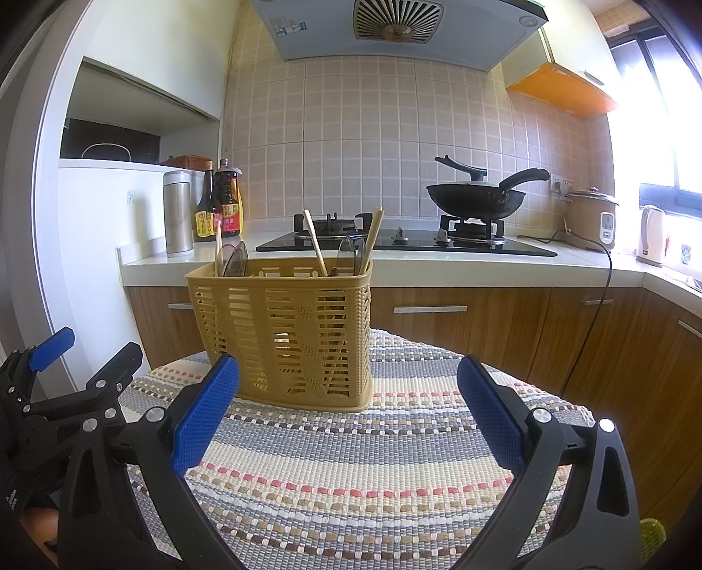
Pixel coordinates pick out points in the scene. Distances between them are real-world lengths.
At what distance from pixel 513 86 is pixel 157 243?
1466mm

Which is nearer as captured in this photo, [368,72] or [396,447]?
[396,447]

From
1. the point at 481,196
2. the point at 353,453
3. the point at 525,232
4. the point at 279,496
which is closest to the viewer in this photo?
the point at 279,496

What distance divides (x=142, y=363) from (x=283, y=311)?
613mm

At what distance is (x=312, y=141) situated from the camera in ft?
3.069

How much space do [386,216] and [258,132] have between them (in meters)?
0.630

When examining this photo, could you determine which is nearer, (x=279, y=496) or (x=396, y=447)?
(x=279, y=496)

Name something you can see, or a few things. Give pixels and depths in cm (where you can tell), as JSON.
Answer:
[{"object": "rice cooker", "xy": [590, 217]}, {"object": "black wok", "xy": [476, 200], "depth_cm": 63.1}, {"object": "striped woven mat", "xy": [372, 464], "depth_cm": 19.1}, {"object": "yellow slotted utensil basket", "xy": [287, 333], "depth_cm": 23.4}, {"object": "kettle", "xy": [652, 235]}]

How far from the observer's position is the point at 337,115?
90.4cm

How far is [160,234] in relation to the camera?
62.8 centimetres

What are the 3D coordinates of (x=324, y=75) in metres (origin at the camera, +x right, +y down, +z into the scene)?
(-0.108, -0.852, 0.848)

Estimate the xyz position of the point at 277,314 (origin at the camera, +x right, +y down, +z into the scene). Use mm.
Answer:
(-63, 26, 229)

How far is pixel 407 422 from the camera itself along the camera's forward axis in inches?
9.35

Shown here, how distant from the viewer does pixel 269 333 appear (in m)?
0.237

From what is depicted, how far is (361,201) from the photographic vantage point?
1.003 m

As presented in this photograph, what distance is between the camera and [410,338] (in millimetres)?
512

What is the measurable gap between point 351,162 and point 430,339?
0.745 m

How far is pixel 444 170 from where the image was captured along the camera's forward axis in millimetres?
956
